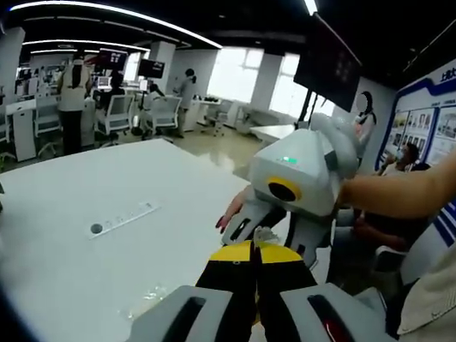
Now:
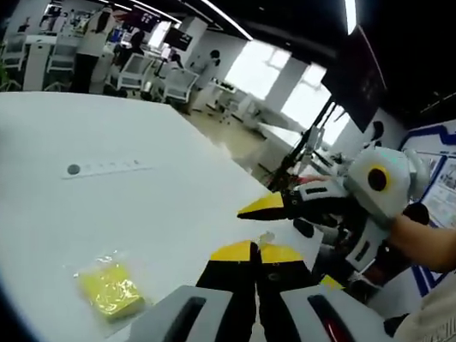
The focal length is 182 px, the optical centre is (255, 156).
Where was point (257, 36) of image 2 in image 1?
[226, 43]
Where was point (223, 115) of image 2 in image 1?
[215, 128]
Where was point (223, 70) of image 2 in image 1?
[202, 85]
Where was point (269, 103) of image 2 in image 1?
[256, 104]
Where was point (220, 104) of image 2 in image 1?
[209, 118]
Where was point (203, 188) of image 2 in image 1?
[214, 210]
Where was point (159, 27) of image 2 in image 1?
[130, 60]
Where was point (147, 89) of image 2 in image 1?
[135, 124]
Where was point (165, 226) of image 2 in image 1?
[189, 254]
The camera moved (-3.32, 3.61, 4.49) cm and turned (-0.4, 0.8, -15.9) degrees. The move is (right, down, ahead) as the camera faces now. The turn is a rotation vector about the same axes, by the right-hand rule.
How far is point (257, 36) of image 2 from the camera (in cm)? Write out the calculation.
Match in image 1: (226, 43)
Lens distortion: too large to triangulate
Estimated depth ≈ 483.2 cm
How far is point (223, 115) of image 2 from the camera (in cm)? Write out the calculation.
Match in image 1: (215, 128)
Lens distortion: small
With the camera's turn undone = (215, 128) rotated by (0.4, -0.8, 15.9) degrees = (222, 116)
Parallax in x = 222 - 223 = -1 px, too small to triangulate
Estimated depth ≈ 455.8 cm
